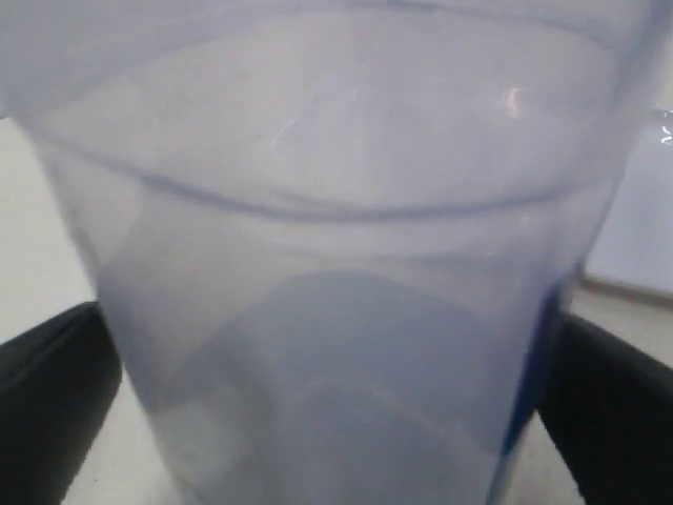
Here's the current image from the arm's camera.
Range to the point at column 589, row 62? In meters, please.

approx. 0.386 m

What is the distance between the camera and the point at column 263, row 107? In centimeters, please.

approx. 34.2 cm

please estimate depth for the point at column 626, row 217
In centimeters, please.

approx. 25.0 cm

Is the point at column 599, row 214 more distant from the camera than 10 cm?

yes

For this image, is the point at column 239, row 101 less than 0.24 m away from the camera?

no

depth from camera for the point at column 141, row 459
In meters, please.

approx. 0.164 m

